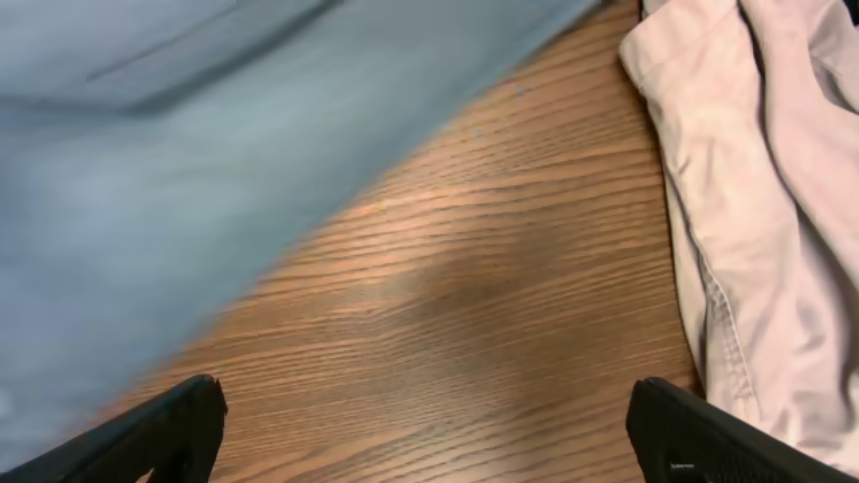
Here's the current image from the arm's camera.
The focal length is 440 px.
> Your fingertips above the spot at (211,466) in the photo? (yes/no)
Yes.
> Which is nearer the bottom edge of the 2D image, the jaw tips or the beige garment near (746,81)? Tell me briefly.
The jaw tips are nearer the bottom of the 2D image than the beige garment near (746,81).
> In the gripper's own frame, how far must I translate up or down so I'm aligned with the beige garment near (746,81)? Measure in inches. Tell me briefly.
Go 2.0in up.
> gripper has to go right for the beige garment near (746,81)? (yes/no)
Yes
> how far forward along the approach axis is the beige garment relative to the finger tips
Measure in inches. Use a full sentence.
Ignoring sideways offset, the beige garment is ahead of the fingertips along the approach axis by 7.4in.
